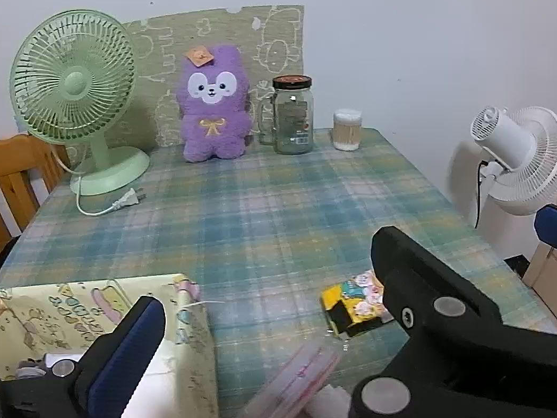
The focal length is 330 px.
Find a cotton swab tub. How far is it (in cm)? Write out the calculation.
Pixel: (347, 130)
Opposite edges: (345, 151), (347, 109)
Apparent size = sqrt((347 - 345)^2 + (151 - 109)^2) = 42 px
Real size ≈ 8.3 cm
Distance from the camera = focal length * real size / apparent size = 330 * 8.3 / 42 = 65.2 cm
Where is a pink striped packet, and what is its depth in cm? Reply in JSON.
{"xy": [291, 383], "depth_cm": 22.2}
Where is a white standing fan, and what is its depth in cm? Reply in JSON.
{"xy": [525, 160], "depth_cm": 62.9}
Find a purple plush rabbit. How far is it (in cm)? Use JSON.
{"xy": [214, 104], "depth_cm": 55.5}
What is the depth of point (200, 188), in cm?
51.9
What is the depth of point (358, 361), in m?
0.265
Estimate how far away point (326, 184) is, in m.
0.520
